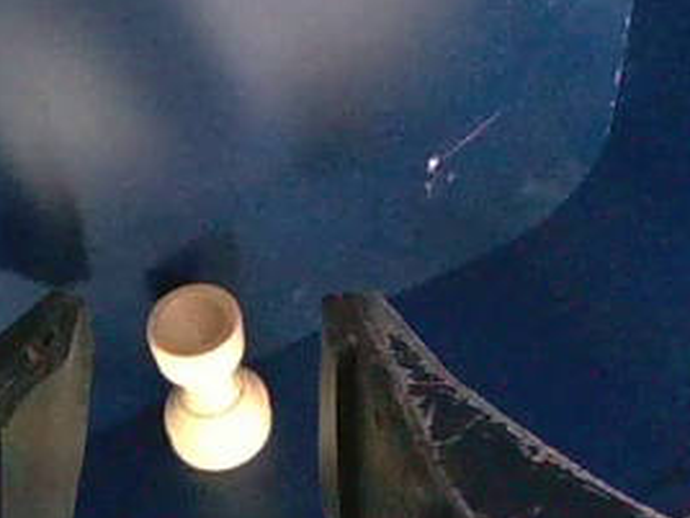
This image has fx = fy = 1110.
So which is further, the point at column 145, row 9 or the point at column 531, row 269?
the point at column 531, row 269
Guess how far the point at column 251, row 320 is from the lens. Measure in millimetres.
181 mm
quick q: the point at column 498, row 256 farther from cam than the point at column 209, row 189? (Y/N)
Y
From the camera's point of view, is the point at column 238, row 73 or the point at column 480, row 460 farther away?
the point at column 238, row 73
